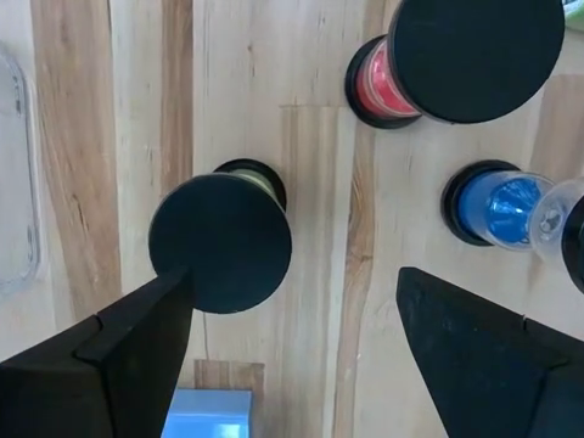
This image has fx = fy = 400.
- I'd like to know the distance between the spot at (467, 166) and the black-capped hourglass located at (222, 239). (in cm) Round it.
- I get 15 cm.
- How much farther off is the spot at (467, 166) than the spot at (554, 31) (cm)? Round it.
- Depth difference is 11 cm.
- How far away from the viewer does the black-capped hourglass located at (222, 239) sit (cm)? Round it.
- 12 cm from the camera.
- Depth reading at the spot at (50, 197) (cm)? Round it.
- The depth is 22 cm.
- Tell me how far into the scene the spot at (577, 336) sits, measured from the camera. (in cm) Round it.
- Close to 24 cm.
